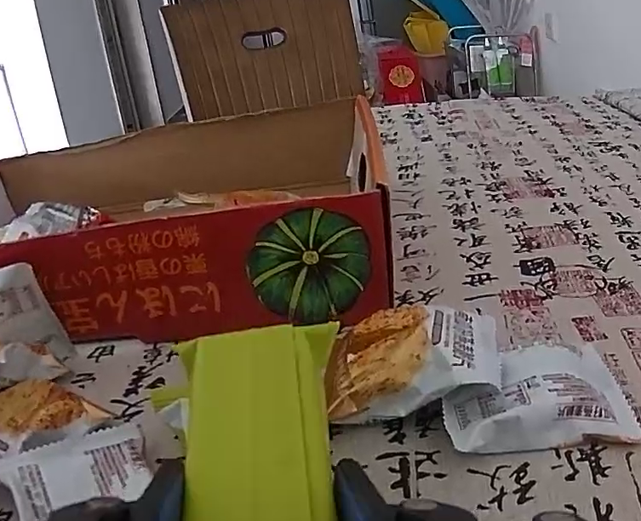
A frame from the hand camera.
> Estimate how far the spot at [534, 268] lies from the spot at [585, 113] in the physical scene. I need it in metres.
Straight line: 0.410 m.
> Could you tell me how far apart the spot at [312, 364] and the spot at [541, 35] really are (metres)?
About 2.091 m, straight-line.
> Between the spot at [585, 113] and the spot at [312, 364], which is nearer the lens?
The nearer one is the spot at [312, 364].
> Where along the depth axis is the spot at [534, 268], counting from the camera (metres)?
Roughly 0.351 m.
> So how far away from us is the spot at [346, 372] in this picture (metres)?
That's 0.251 m.
